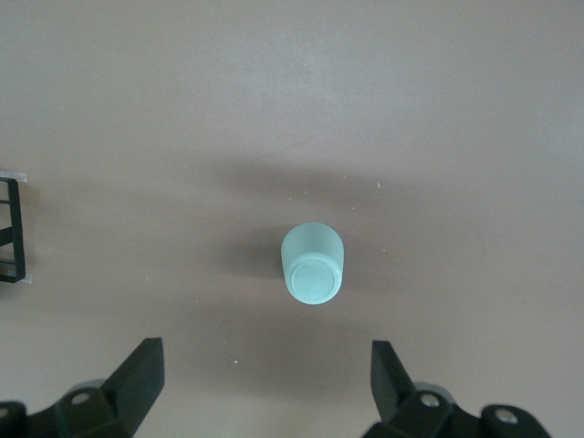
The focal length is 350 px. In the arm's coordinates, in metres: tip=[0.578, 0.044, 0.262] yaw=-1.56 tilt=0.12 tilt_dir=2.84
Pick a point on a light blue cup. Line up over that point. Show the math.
Light blue cup: pixel (313, 250)
Spot straight below the gripper: (291, 219)
Offset right in the image ≈ 0.025 m
Offset up in the image ≈ -0.015 m
Image right, in the arm's axes = (cos(yaw), sin(yaw)) = (cos(-1.56), sin(-1.56)) = (0.011, -1.000)
Image up, in the arm's axes = (-sin(yaw), cos(yaw)) = (1.000, 0.011)
Move = offset right · image right + offset up · image up = 0.025 · (0.011, -1.000) + (-0.015) · (1.000, 0.011) = (-0.015, -0.025) m
Goal = tip + move = (0.578, 0.044) + (-0.015, -0.025) = (0.563, 0.019) m
Distance to move = √((-0.015)² + (-0.025)²) = 0.029 m
Lined up to begin with (within 0.02 m)? 0.029 ≥ 0.02, so no
